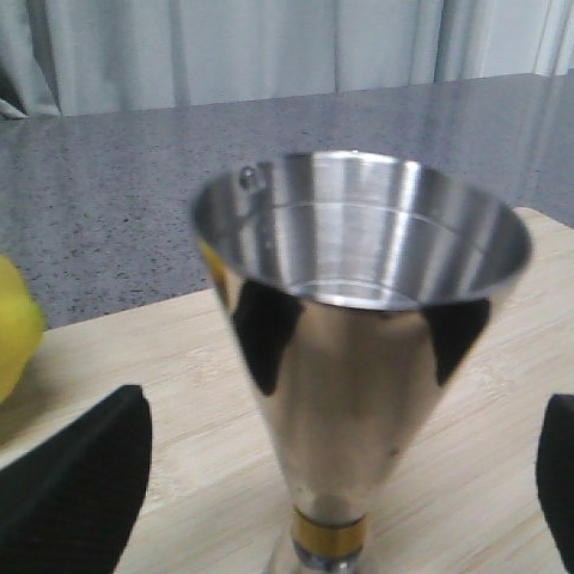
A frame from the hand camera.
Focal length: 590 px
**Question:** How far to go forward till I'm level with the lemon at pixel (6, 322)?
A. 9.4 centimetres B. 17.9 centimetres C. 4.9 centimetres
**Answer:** C

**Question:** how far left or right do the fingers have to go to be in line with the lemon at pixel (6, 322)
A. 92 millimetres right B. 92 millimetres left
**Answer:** B

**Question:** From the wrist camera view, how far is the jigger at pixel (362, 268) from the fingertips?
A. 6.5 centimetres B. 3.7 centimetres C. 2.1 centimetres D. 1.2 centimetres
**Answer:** B

